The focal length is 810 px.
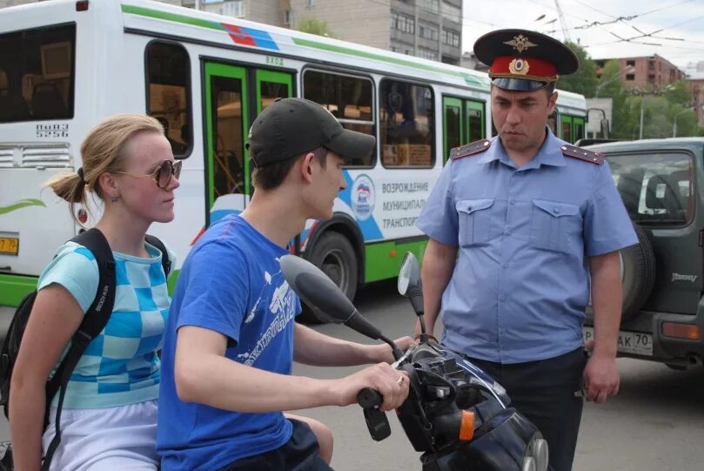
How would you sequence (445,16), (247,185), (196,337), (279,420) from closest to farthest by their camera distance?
(196,337) → (279,420) → (247,185) → (445,16)

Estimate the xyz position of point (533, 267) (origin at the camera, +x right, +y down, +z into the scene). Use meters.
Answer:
(0.62, 0.11, 2.76)

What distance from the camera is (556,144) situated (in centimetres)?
287

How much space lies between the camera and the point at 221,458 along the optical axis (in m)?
1.75

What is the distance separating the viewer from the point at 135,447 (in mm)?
2007

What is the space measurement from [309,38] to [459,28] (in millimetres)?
73779

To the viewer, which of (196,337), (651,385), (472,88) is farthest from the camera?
(472,88)

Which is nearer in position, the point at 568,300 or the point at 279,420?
the point at 279,420

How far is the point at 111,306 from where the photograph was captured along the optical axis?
81.6 inches

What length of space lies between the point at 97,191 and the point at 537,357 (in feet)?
4.98

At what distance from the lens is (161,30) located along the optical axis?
7.13 m

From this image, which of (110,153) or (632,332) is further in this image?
(632,332)

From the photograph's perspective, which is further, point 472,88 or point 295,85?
point 472,88

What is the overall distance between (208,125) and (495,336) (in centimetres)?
537

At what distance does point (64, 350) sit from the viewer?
203cm

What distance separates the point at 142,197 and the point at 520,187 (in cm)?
132

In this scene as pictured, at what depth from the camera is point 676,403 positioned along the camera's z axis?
19.5 feet

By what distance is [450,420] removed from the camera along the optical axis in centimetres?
173

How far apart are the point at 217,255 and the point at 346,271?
24.5 ft

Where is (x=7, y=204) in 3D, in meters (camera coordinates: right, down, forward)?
(-3.10, -0.28, 7.23)

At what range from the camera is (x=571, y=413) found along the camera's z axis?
9.11 feet

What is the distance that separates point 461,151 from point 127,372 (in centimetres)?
157

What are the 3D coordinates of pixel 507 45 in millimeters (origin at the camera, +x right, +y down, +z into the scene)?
(561, -683, 2913)
